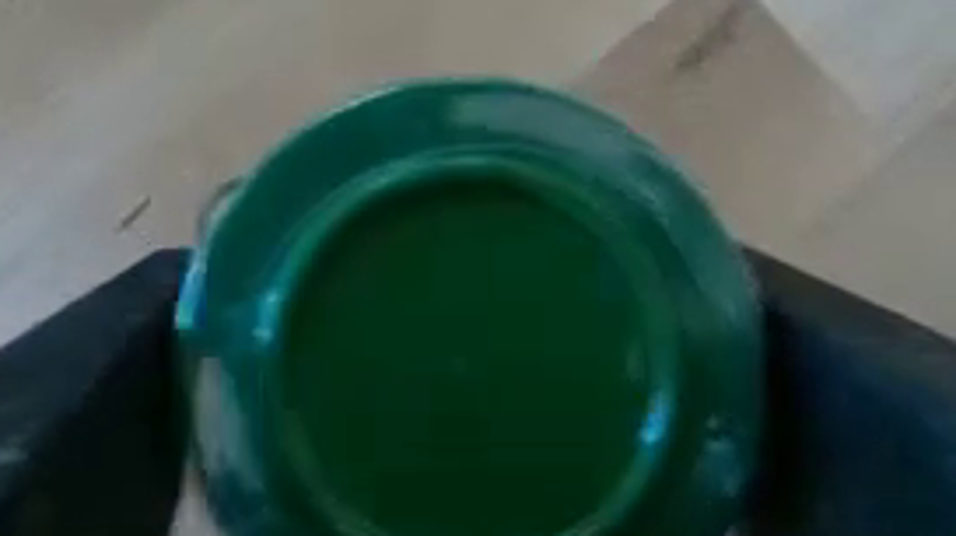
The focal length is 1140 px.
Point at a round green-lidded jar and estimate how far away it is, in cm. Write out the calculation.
Position in the image: (470, 317)
Endpoints: (187, 378), (758, 378)
Span in the image = 758 − 187 = 571 px
True span ≈ 4.2 cm
Distance = focal length × true span ÷ span in the image = 1140 × 4.2 ÷ 571 = 8.4 cm
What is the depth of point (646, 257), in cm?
8.1
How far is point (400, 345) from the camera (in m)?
0.082
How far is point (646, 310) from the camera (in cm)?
8.0
